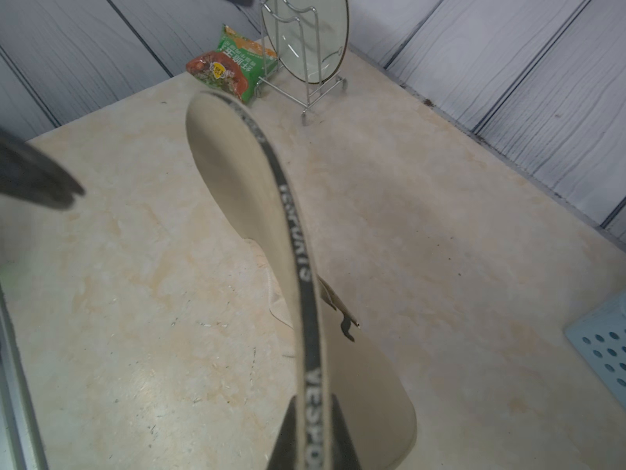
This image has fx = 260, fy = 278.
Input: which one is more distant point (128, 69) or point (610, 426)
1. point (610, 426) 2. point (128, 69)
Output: 2.
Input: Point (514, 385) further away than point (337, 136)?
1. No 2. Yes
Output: 1.
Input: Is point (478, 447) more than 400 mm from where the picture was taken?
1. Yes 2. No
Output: 2.
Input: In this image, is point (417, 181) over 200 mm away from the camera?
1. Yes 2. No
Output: 1.
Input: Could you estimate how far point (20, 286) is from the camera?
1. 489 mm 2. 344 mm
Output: 2.
